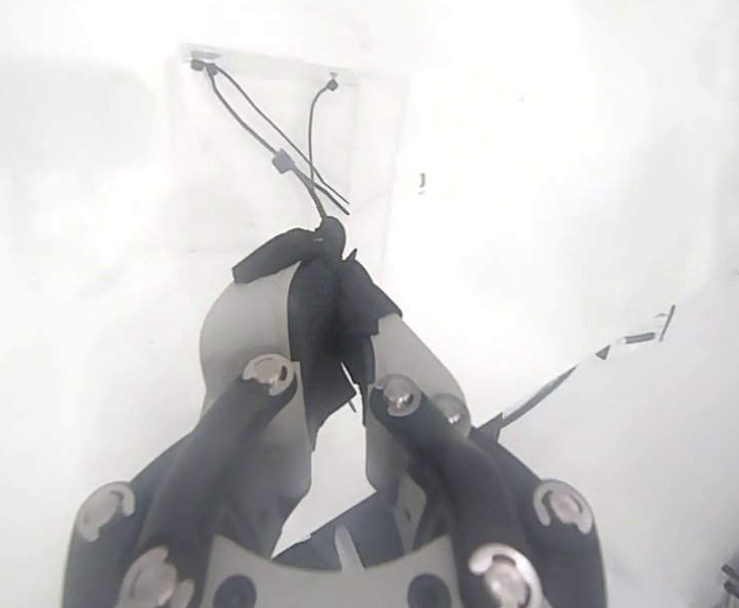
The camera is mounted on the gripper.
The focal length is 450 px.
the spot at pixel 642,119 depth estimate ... 32 cm
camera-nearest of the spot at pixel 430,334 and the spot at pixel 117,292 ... The spot at pixel 117,292
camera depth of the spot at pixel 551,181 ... 30 cm
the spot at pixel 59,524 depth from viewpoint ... 25 cm
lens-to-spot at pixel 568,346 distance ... 38 cm
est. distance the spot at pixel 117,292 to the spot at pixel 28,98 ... 9 cm
